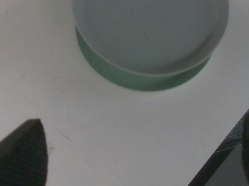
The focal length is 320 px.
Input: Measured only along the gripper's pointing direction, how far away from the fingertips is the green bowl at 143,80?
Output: 255 millimeters
